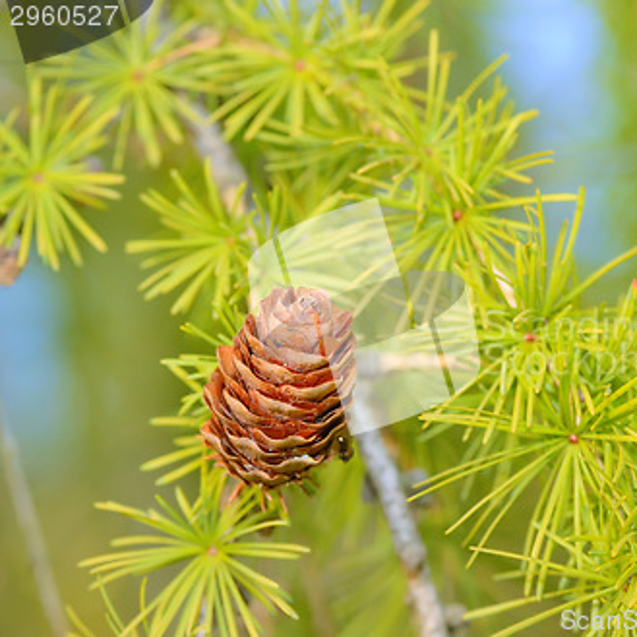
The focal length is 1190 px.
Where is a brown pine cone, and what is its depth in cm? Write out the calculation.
Pixel: (283, 390)
Endpoints: (252, 483), (316, 291)
Size in the image = sqrt((316 - 252)^2 + (483 - 291)^2) = 202 px
Actual size ≈ 3.2 cm
Depth = focal length * actual size / size in the image = 1190 * 3.2 / 202 = 18.9 cm
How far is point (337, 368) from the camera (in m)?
0.191
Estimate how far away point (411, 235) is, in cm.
21.4
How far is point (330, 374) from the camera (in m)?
0.190
